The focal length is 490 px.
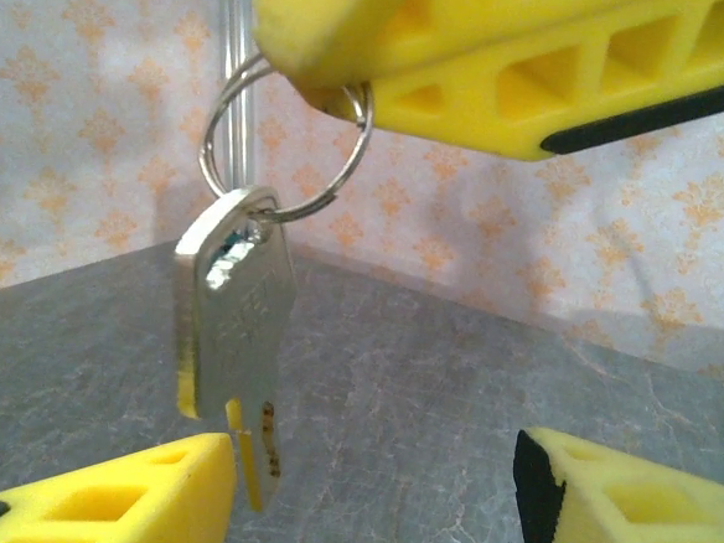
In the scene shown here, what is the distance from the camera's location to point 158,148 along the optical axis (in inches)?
26.40

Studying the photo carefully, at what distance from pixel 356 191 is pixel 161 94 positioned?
29.1 cm

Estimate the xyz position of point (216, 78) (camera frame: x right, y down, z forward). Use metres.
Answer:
(-0.216, -0.286, 0.725)

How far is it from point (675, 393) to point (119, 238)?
665 millimetres

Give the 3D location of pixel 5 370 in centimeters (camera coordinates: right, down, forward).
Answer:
(-29.5, 8.1, 40.2)

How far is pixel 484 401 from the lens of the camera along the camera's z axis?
1.346 ft

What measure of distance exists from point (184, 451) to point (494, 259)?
571 mm

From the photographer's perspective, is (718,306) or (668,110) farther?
(718,306)

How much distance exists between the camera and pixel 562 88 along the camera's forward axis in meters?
0.060

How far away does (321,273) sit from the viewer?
25.49 inches

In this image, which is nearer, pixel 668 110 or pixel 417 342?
pixel 668 110

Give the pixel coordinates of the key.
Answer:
(231, 336)

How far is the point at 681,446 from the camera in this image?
37.0 centimetres

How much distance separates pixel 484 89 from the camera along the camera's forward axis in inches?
2.19

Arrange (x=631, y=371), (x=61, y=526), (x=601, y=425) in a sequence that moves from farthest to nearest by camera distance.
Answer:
1. (x=631, y=371)
2. (x=601, y=425)
3. (x=61, y=526)

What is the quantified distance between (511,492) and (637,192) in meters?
0.355

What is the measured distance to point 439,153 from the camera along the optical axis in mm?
614

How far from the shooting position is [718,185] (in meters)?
0.469
